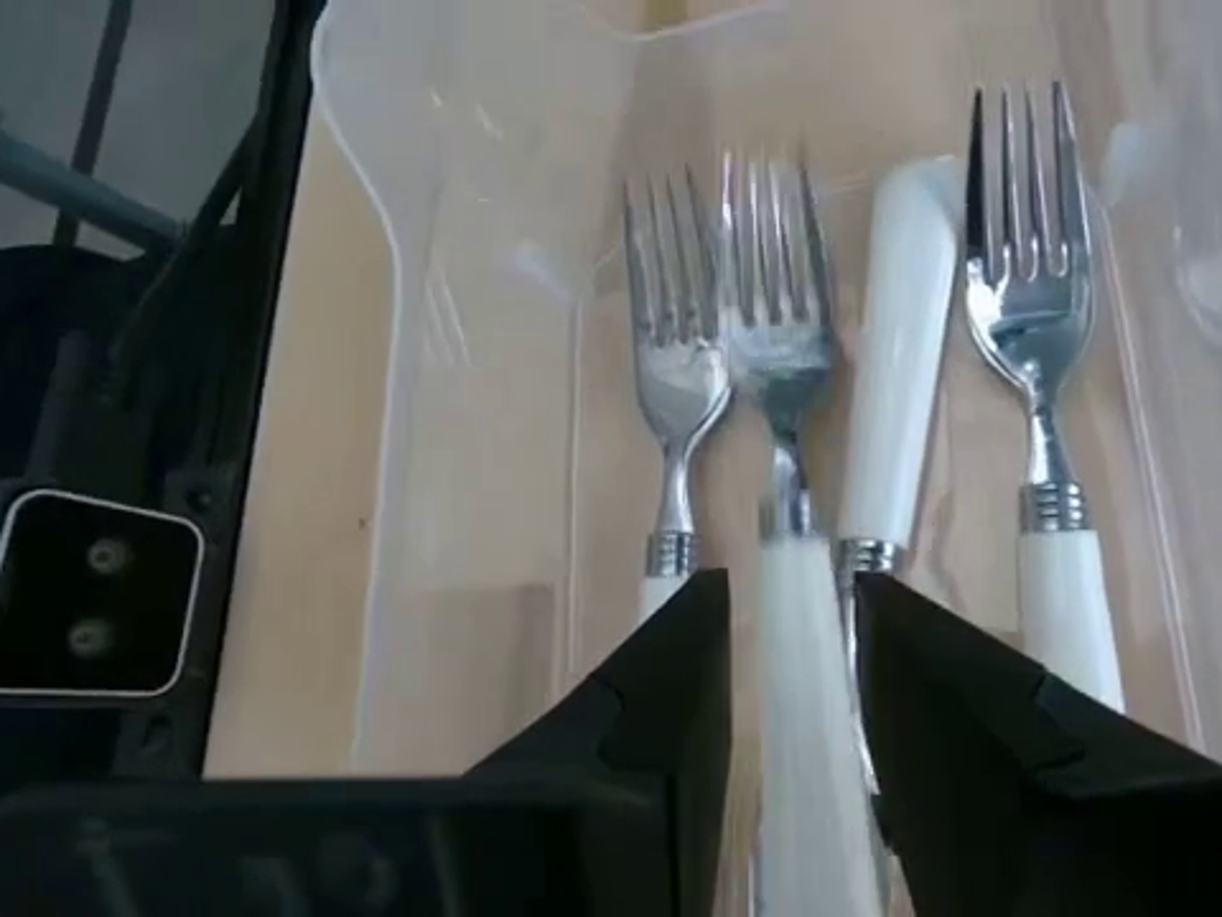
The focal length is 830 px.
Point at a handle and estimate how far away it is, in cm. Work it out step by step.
Pixel: (1067, 622)
Edge pixels: (1024, 630), (1107, 617)
Size in pixels = √((1107 − 1024)² + (630 − 617)²) = 84 px
Actual size ≈ 1.4 cm
Distance from the camera = focal length × actual size / size in pixels = 830 × 1.4 / 84 = 13.8 cm
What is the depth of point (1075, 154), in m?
0.161
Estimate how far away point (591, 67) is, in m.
0.219
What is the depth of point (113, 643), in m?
0.183
